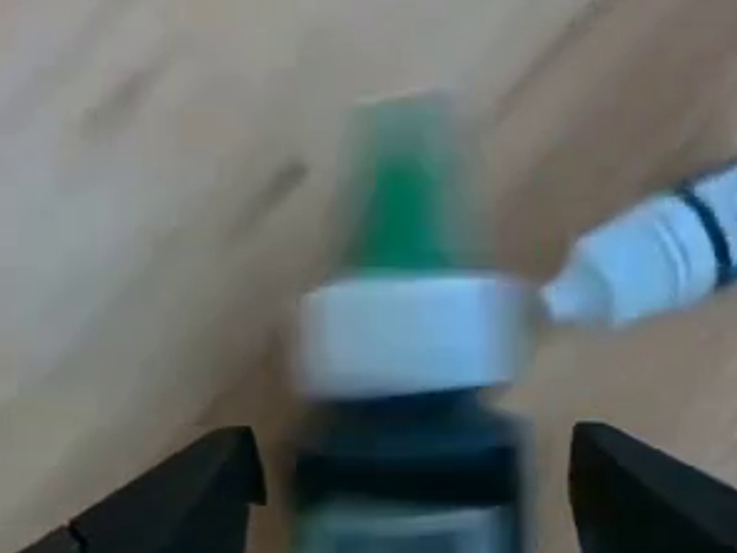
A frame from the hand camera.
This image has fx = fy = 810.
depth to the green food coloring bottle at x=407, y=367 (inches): 4
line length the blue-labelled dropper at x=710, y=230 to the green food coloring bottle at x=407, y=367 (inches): 2
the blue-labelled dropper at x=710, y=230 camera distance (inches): 5
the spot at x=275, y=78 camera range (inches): 5
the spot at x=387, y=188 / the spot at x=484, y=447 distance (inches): 2
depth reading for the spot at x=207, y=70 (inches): 5
